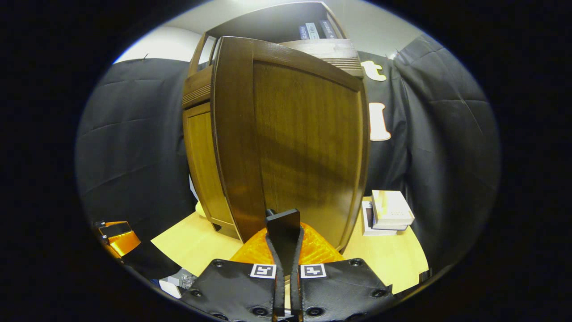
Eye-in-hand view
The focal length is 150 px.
- more remote of pixel (x=238, y=211) and pixel (x=395, y=205): pixel (x=395, y=205)
- pixel (x=324, y=256) compared to pixel (x=180, y=216), nearer: pixel (x=324, y=256)
- pixel (x=172, y=124) z distance from camera (cm): 82.5
- pixel (x=391, y=236) z distance from camera (cm): 42.8
- sensor-to-pixel (x=260, y=122) distance (cm): 13.7
- est. distance pixel (x=324, y=256) to pixel (x=391, y=236) (cm): 62.9
